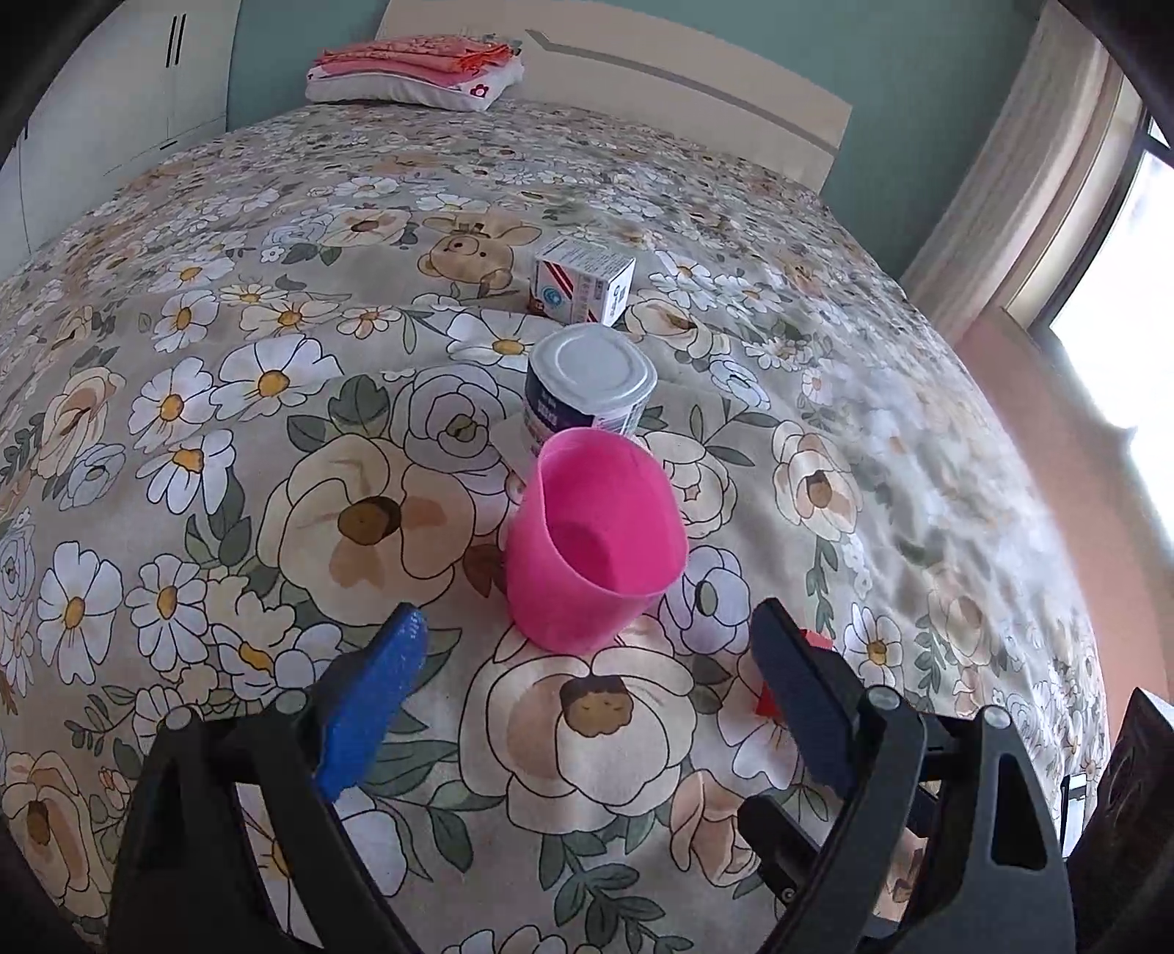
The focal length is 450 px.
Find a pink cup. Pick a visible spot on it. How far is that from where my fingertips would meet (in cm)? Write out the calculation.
Where the fingertips would meet: at (591, 605), depth ≈ 13.1 cm
Pink cup: at (596, 544), depth ≈ 18.1 cm
Ahead = object depth - fingertip depth = 18.1 - 13.1 = 5.0 cm
Right of the fingertips ≈ 0.2 cm
Down from the fingertips ≈ -1.2 cm
Distance = sqrt(ahead^2 + right^2 + down^2) = sqrt(5.0^2 + 0.2^2 + (-1.2)^2) = 5.1 cm
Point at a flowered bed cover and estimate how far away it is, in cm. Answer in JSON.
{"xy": [258, 369], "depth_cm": 18.3}
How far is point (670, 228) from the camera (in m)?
0.51
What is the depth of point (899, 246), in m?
1.36
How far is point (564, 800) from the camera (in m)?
0.12
